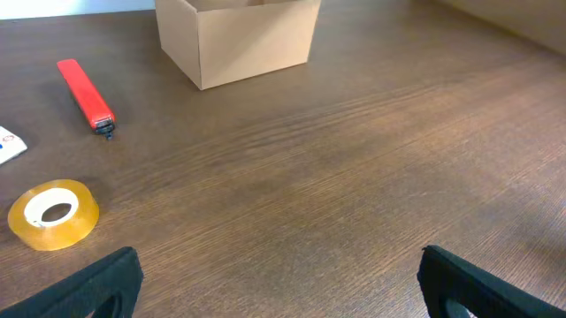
Q: Would cropping away the left half of the photo leave the roll in it?
A: no
Q: After spinning the image a half circle, would the roll lie left or right of centre?
A: right
